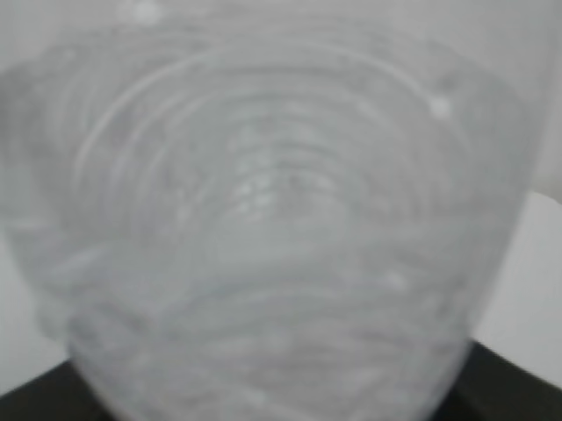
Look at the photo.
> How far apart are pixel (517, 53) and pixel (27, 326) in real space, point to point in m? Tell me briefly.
Estimated: 0.468 m.
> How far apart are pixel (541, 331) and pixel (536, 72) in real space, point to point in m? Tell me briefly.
Estimated: 0.238 m.
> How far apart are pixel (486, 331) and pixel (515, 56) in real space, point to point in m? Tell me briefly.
Estimated: 0.253 m.
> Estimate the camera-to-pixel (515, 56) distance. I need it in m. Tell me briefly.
Looks like 0.403 m.
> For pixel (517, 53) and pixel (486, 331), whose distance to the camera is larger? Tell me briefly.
Pixel (517, 53).
